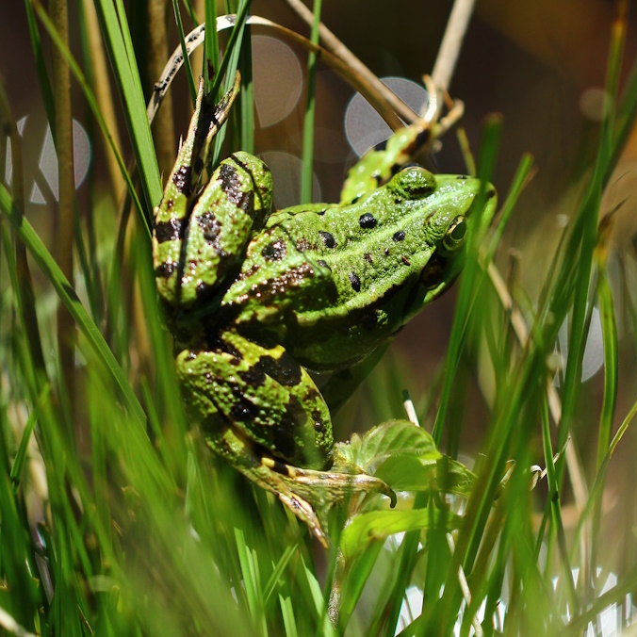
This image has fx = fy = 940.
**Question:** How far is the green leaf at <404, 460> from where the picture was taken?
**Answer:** 0.140 m

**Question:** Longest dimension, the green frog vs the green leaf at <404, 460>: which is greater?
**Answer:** the green frog

